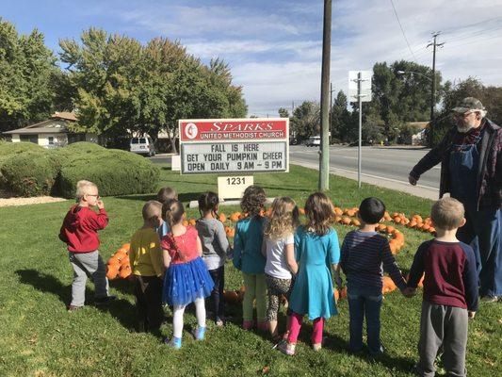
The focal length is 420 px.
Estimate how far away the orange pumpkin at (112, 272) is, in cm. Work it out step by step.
Opposite edges: (112, 265), (112, 279)
Actual span: about 17.7 cm
Span in the image = 279 - 265 = 14 px
Depth = focal length * actual span / span in the image = 420 * 17.7 / 14 = 531.0 cm
